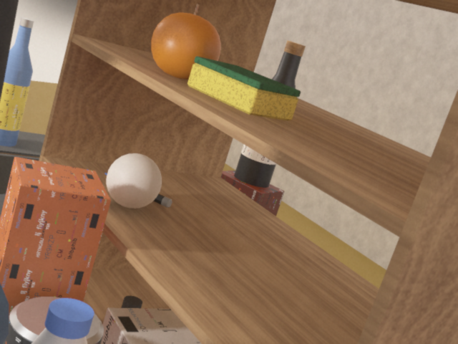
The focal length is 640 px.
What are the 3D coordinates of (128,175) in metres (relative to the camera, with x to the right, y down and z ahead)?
(-0.100, 0.004, 0.636)

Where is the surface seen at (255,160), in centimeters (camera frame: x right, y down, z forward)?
(4.2, -1.9, 101.3)

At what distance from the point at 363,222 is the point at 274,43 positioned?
1.537 m

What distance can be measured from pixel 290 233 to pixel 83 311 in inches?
14.32

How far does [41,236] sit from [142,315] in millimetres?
155

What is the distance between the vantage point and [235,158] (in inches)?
189.69

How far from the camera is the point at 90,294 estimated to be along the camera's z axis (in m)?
0.774

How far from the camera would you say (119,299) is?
78.5 cm

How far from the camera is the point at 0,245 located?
55.2 centimetres

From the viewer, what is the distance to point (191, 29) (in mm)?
585

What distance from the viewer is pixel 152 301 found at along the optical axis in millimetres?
806

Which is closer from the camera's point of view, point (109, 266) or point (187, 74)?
point (187, 74)

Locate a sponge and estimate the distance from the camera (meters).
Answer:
[243, 89], 0.534 meters

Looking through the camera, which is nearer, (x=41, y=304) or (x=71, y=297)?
(x=41, y=304)

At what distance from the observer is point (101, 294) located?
0.781m

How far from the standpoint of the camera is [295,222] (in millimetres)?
3966

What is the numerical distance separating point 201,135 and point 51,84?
17.127ft

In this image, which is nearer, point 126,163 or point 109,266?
point 126,163
